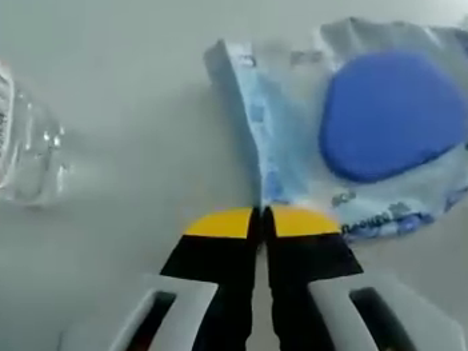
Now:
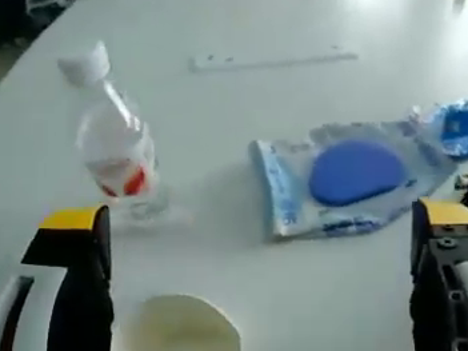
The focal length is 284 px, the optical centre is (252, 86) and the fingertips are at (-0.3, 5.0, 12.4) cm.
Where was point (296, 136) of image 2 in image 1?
[299, 36]
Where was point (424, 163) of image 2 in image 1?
out of view
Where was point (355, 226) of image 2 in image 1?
[394, 224]
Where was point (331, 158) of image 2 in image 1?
[357, 81]
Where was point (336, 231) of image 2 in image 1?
[364, 235]
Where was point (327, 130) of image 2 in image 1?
[352, 26]
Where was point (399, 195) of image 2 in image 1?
[458, 164]
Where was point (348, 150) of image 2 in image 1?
[385, 67]
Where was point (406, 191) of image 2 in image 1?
[467, 157]
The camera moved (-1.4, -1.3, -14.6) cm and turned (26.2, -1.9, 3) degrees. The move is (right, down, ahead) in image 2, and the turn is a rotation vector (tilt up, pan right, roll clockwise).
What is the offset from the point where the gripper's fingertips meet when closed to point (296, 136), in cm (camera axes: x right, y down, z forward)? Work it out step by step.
Match in image 1: (299, 36)
Lens distortion: too large to triangulate
Estimated depth ≈ 33.3 cm
Right of the camera ≈ 5.3 cm
Down from the camera ≈ 6.0 cm
From the fingertips = (right, down, depth) - fingertips = (5.3, 6.0, 33.3) - (-0.3, 5.0, 12.4) = (5.6, 1.0, 20.9) cm
If I closed now, would that point be between the fingertips? no
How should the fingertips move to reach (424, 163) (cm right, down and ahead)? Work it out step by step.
Match in image 1: out of view, so can't triangulate
Estimated depth ≈ 27.2 cm
Right of the camera ≈ 19.7 cm
Down from the camera ≈ 8.8 cm
From the fingertips = (right, down, depth) - fingertips = (19.7, 8.8, 27.2) - (-0.3, 5.0, 12.4) = (20.0, 3.8, 14.8) cm
If I closed now, would that point be between the fingertips? no
